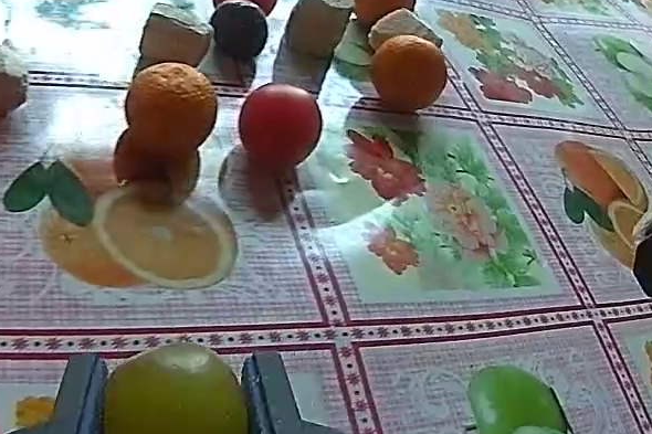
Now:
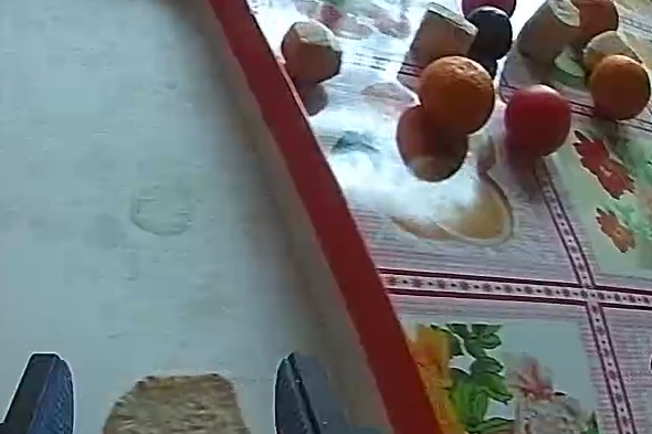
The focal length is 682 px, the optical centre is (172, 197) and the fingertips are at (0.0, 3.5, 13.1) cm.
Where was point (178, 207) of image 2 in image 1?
out of view
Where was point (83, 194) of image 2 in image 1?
out of view
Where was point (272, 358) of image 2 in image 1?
out of view
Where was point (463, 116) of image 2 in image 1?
[178, 132]
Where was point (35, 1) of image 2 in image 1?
out of view
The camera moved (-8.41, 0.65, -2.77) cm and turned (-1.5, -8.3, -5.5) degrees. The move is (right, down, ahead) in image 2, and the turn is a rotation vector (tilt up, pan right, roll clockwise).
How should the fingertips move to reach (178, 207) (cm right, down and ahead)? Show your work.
Same point in image 1: out of view, so can't triangulate
Estimated depth ≈ 22.4 cm
Right of the camera = (x − centre x) × depth / focal length = (178 − 172) × 22.4 / 682 = 0.2 cm
Down from the camera = (y − centre y) × depth / focal length = (207 − 197) × 22.4 / 682 = 0.3 cm
From the fingertips = (right, down, depth) − fingertips = (0.2, 0.3, 22.4) − (0.0, 3.5, 13.1) = (0.2, -3.2, 9.3) cm
Would the fingertips close on that exact spot? no
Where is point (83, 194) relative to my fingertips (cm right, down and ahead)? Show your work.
Same point in image 1: out of view, so can't triangulate
Estimated depth ≈ 22.2 cm
Right of the camera = (x − centre x) × depth / focal length = (83 − 172) × 22.2 / 682 = -2.9 cm
Down from the camera = (y − centre y) × depth / focal length = (194 − 197) × 22.2 / 682 = -0.1 cm
From the fingertips = (right, down, depth) − fingertips = (-2.9, -0.1, 22.2) − (0.0, 3.5, 13.1) = (-2.9, -3.6, 9.1) cm
Would the fingertips close on that exact spot? no
